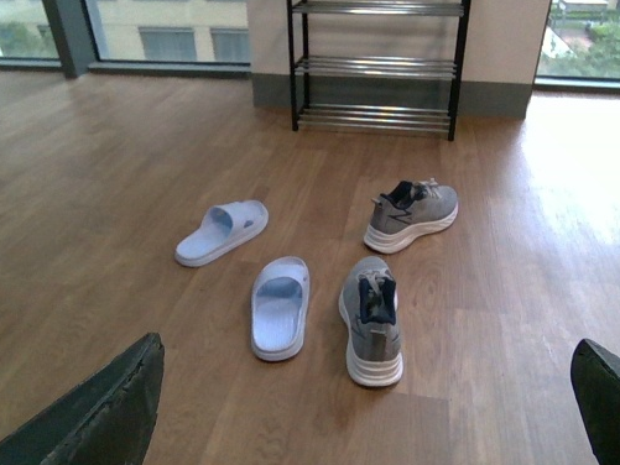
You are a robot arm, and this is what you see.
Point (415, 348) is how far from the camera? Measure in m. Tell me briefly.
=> Approximately 0.775 m.
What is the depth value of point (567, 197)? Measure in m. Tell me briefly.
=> Roughly 1.173 m.
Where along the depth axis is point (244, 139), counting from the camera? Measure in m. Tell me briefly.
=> Looks like 1.534 m.
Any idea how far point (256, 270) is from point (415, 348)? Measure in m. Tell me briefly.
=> Best guess: 0.344 m.
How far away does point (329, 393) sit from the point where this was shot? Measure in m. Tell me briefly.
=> Close to 0.701 m.
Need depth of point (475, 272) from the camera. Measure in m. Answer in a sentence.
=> That's 0.927 m.
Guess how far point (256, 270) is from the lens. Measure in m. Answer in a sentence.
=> I'd estimate 0.957 m.
